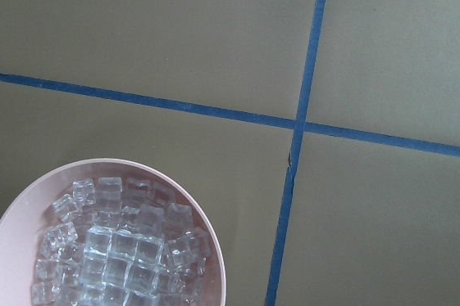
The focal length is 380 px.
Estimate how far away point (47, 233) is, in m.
0.359
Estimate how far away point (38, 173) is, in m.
0.418
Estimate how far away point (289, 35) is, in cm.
40.7
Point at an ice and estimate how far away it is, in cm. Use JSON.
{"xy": [43, 294], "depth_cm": 35.3}
